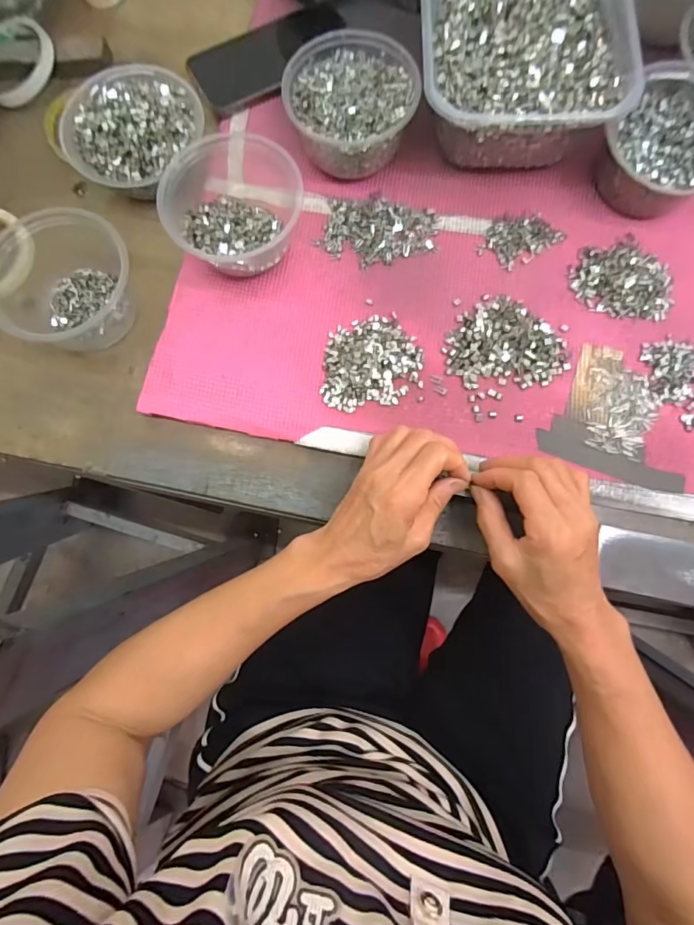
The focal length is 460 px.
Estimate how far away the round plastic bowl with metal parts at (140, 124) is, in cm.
41.2
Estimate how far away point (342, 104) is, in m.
0.39
